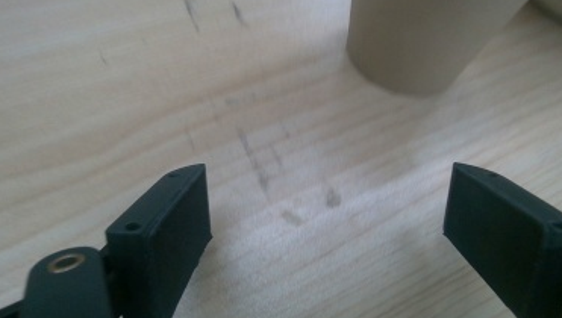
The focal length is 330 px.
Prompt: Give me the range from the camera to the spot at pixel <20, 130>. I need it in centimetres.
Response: Roughly 12.9 centimeters

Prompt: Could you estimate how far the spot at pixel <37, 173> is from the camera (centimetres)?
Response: Roughly 12.2 centimeters

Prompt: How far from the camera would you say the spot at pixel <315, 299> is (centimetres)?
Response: Roughly 10.7 centimeters

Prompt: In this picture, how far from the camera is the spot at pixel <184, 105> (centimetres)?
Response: Roughly 13.5 centimeters

